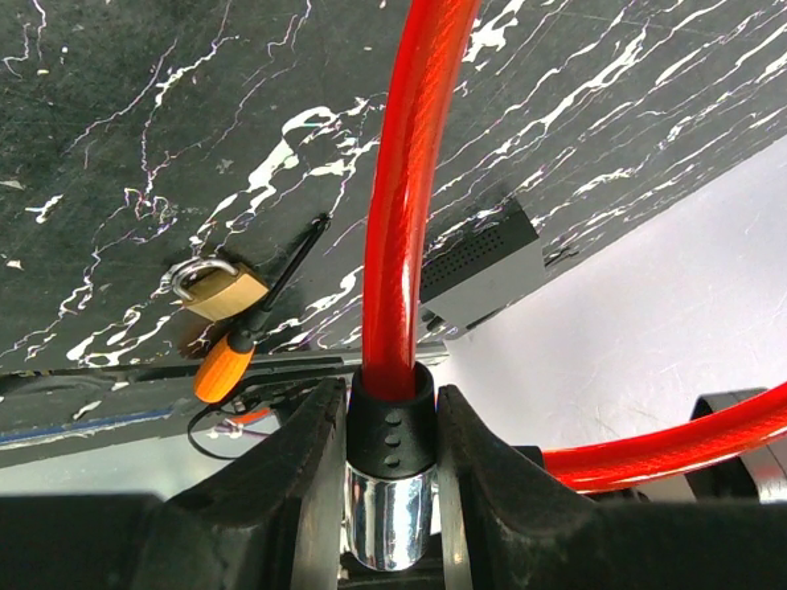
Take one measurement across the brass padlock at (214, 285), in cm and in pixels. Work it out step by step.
Physical size ≈ 3.7 cm
Endpoints: (186, 306), (242, 265)
Apparent size = √((242 − 186)² + (306 − 265)²) = 69 px
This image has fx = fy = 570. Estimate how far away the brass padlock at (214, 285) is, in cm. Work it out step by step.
Depth = focal length × physical size / apparent size = 570 × 3.7 / 69 = 30.6 cm
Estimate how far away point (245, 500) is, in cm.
7.1
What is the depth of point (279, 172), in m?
0.241
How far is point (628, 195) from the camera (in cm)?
51.6
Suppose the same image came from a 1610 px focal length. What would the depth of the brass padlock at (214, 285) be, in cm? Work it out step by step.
Depth = focal length × physical size / apparent size = 1610 × 3.7 / 69 = 86.3 cm
